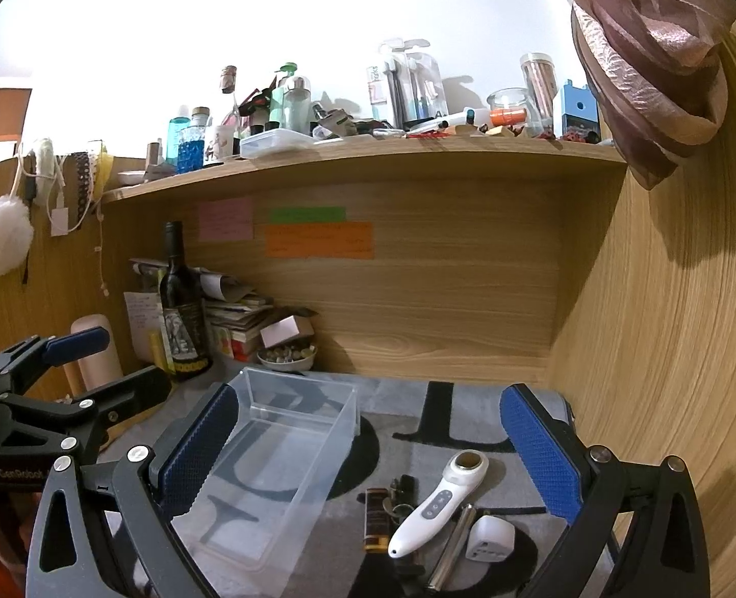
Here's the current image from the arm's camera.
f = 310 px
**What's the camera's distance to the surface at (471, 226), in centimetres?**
About 46.9 centimetres.

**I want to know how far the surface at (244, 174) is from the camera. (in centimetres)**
About 32.7 centimetres.

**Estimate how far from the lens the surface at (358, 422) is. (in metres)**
About 0.378 metres.

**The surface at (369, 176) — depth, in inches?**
About 16.6 inches.

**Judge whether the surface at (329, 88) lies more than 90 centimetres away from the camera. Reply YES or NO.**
NO.

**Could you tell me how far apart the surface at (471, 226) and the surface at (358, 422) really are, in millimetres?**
About 335 millimetres.

